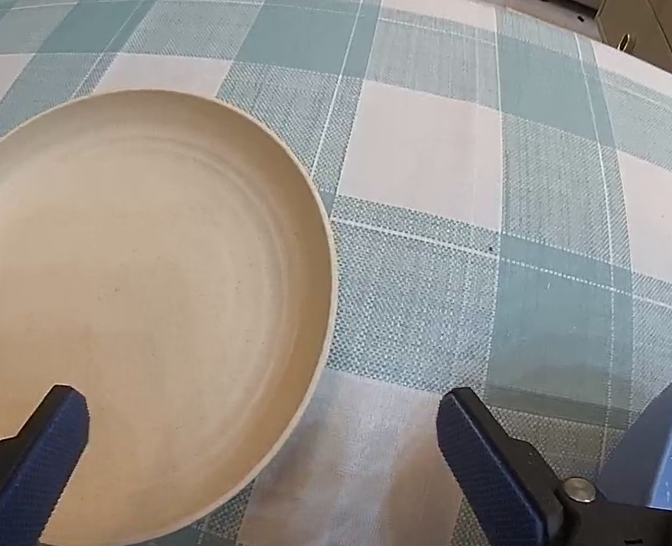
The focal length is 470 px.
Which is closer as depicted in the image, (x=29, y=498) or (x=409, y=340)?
(x=29, y=498)

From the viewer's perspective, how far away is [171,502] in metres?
0.14

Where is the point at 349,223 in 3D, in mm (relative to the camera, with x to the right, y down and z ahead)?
(6, -21, 200)

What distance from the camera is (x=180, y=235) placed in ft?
0.62

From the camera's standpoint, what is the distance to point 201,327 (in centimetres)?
17.7

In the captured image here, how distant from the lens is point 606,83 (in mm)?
249

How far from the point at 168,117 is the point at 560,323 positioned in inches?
7.78

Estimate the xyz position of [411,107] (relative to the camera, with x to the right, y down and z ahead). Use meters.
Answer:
(0.041, -0.084, 0.229)

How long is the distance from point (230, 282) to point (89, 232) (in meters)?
0.07

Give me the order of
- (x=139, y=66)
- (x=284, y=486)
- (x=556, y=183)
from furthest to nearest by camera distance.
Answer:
(x=139, y=66), (x=556, y=183), (x=284, y=486)

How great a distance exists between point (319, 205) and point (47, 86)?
0.20m

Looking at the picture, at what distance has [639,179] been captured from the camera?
0.22 meters

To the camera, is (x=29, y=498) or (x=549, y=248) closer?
(x=29, y=498)

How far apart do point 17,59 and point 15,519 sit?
1.029ft

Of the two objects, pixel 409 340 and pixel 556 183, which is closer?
pixel 409 340

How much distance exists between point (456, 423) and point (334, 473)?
0.232 ft

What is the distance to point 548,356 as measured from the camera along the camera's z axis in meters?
0.18

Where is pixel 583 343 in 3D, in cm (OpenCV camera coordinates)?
(10.9, 3.0, 18.3)

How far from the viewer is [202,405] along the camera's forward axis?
165 mm

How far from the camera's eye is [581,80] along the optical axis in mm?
248

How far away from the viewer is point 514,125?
22.8 centimetres

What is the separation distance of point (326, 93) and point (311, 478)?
0.594ft

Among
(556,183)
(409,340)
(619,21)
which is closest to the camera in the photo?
(409,340)
